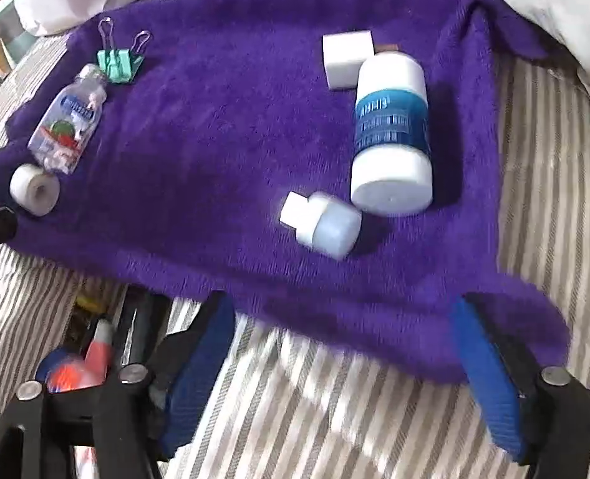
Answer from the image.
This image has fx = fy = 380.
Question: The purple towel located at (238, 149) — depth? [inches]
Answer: Roughly 8.4 in from the viewpoint.

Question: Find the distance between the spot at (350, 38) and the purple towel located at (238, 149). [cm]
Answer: Just about 9.1 cm.

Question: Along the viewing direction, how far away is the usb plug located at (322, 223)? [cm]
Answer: Maybe 16.0 cm.

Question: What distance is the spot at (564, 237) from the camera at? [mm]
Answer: Looks like 155 mm.

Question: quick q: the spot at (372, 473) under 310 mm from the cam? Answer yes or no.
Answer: yes

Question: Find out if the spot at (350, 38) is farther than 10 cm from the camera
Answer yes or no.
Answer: yes

